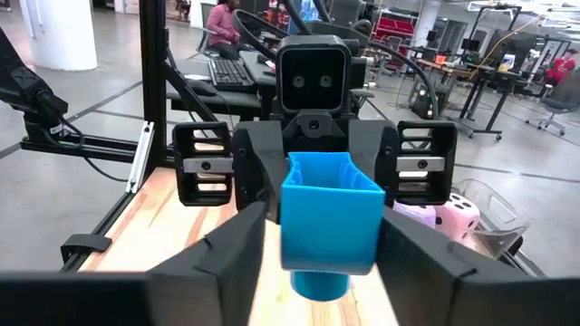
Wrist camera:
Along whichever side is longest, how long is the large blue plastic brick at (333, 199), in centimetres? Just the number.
6.5
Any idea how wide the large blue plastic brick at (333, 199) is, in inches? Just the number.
1.2
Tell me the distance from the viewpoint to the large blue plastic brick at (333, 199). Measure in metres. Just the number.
0.090
